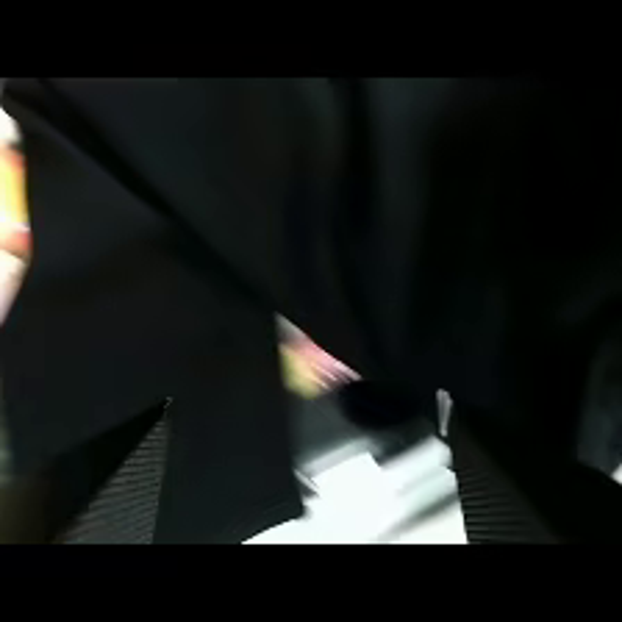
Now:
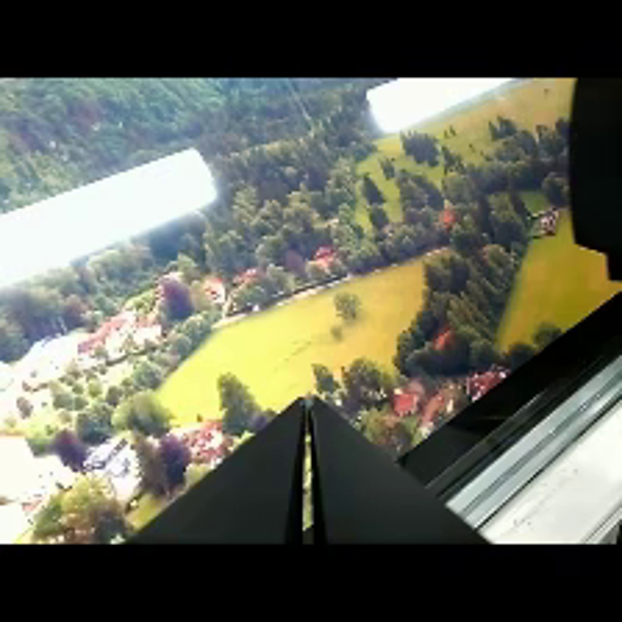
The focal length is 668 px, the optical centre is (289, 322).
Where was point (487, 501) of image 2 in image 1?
out of view
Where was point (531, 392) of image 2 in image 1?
out of view
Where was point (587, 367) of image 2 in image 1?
out of view
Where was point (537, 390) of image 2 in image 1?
out of view
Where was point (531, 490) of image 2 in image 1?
out of view
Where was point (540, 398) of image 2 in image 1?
out of view
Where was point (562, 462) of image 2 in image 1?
out of view
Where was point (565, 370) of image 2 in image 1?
out of view
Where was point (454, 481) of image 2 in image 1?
out of view
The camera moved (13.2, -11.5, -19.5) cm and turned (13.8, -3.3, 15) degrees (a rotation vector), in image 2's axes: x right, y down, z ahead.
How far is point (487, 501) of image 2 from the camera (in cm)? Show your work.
In image 1: out of view, so can't triangulate
Estimated depth ≈ 69.8 cm
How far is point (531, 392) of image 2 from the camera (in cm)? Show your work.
In image 1: out of view, so can't triangulate
Estimated depth ≈ 76.4 cm
